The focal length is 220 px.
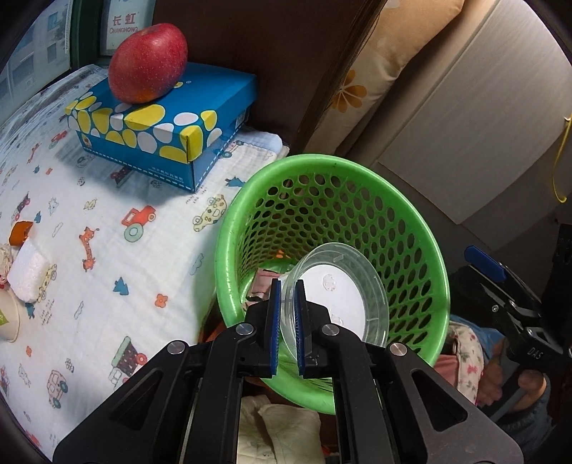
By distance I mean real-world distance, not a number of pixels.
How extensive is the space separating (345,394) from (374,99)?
0.628 meters

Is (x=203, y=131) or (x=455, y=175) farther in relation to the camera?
(x=455, y=175)

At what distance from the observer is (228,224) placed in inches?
6.46

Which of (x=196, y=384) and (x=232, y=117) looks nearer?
(x=196, y=384)

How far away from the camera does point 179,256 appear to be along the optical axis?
18.8cm

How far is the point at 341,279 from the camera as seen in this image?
0.149 metres

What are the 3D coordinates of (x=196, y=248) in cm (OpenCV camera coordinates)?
(-8.7, 1.7, 19.6)

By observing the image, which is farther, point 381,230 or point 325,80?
point 381,230

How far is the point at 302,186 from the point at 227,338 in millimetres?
218

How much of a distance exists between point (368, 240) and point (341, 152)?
60.2cm

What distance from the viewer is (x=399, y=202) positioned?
26.7 centimetres

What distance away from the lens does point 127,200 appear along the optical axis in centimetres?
19.7

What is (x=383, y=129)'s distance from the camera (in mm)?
545

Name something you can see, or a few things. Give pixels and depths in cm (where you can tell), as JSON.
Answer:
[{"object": "white foam block", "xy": [27, 277]}, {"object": "blue spotted box", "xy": [168, 132], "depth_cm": 15.0}, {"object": "paper cup", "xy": [9, 318]}, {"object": "bed", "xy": [107, 271], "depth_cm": 15.7}]

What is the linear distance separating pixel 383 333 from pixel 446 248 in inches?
29.43

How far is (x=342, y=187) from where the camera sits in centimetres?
28.0

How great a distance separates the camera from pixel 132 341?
13.7 centimetres

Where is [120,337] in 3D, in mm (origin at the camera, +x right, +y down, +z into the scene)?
(-146, 94, 134)
